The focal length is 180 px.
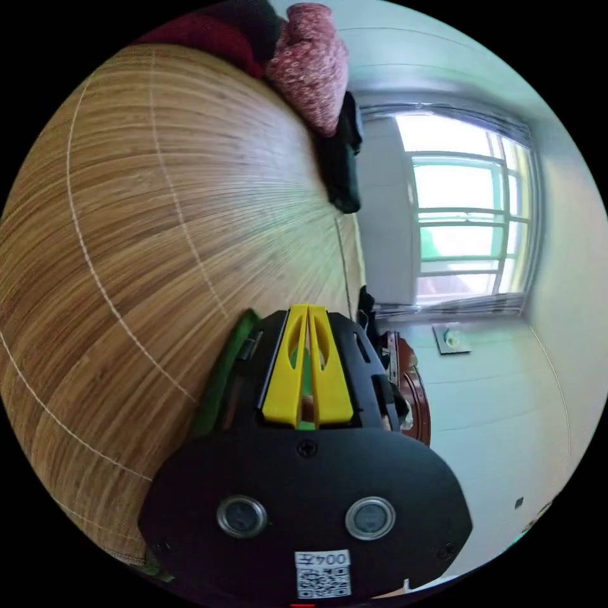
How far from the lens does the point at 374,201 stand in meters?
2.388

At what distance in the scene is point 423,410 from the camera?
192.9 centimetres

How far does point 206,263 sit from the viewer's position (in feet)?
0.568

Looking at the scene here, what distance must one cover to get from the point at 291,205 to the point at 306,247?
113 mm

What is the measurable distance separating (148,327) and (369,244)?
3221mm

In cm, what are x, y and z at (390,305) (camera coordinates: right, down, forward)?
(171.2, -10.8, 347.6)

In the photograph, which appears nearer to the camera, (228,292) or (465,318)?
(228,292)

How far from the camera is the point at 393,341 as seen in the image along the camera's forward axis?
9.862 feet

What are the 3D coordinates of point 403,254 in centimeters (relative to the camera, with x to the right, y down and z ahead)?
(167.3, -98.1, 279.2)

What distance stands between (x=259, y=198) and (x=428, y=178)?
312.9cm

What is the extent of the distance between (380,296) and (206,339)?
365.1 cm

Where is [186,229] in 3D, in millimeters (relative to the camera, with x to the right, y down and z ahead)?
(-123, -82, 145)

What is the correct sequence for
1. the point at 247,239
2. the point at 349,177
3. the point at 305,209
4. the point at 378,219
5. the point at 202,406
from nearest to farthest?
the point at 202,406
the point at 247,239
the point at 305,209
the point at 349,177
the point at 378,219

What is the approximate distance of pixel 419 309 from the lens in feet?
10.555

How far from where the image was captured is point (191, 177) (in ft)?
0.450

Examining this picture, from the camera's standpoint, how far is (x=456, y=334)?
9.022 feet

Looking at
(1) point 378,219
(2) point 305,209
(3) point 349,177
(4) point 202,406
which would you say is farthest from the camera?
(1) point 378,219

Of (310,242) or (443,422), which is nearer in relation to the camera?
(310,242)

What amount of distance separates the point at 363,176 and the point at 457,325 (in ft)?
10.803

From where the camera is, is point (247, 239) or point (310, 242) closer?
point (247, 239)

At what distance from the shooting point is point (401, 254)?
109.98 inches

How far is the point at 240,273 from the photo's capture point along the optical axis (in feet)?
0.741

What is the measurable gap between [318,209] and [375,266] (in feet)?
9.364
